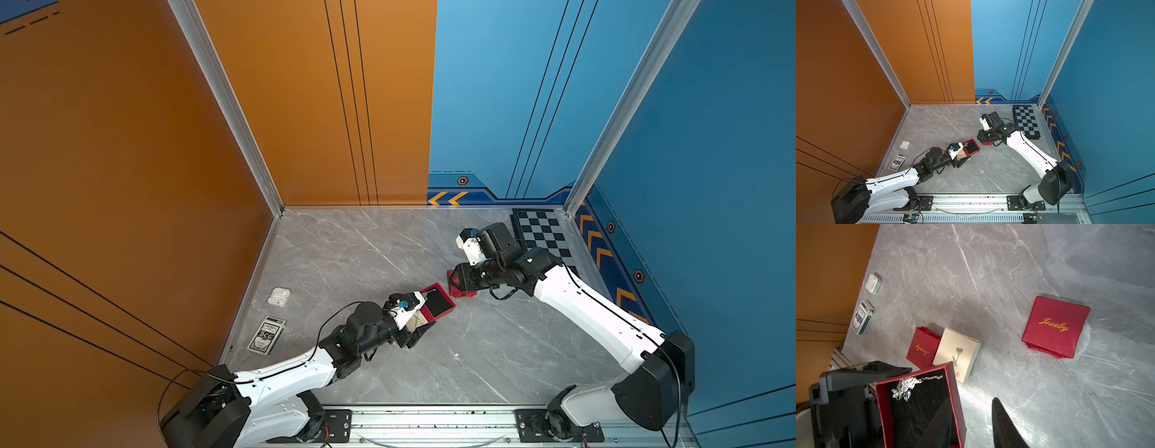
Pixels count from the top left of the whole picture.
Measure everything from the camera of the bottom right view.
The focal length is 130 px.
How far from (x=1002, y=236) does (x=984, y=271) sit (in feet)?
0.274

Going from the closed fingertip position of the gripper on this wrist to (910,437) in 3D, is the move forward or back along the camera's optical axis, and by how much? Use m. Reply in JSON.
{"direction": "forward", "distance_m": 0.041}

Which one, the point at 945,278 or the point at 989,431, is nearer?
the point at 989,431

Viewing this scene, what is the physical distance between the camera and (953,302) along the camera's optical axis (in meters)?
0.334

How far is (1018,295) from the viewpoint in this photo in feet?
0.893

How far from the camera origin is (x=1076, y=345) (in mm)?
227

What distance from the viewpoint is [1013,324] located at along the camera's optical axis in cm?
27.2

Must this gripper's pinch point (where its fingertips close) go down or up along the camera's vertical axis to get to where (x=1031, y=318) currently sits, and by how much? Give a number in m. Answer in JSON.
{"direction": "up", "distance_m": 0.077}

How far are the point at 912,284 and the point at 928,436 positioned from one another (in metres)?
0.420

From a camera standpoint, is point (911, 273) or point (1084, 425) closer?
point (1084, 425)

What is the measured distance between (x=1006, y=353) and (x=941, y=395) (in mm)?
173

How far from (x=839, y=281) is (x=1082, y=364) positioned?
2.580ft

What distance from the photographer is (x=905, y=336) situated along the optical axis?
0.391 m

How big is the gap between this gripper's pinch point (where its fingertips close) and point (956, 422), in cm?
4.5

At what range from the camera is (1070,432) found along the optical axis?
8.66 inches

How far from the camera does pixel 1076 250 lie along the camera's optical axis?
239 mm

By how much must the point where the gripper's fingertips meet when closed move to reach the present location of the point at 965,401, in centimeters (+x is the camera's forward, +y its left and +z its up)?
(20.3, 1.6, -10.2)

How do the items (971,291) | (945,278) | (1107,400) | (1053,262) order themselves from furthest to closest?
(945,278)
(971,291)
(1053,262)
(1107,400)

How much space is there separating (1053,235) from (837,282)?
28.11 inches

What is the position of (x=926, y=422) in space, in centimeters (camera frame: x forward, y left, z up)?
(13.6, 4.9, -9.0)

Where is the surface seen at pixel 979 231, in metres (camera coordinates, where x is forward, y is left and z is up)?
(0.323, -0.019, 0.245)

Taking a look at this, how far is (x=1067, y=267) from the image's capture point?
9.55 inches

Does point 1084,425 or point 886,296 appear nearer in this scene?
point 1084,425

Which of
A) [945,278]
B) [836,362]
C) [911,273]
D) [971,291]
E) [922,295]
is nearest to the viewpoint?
[971,291]

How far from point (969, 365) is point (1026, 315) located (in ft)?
0.506

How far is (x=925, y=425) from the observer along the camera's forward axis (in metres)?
0.135

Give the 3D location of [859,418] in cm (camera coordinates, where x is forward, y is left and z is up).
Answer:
(16.7, 14.9, -10.5)
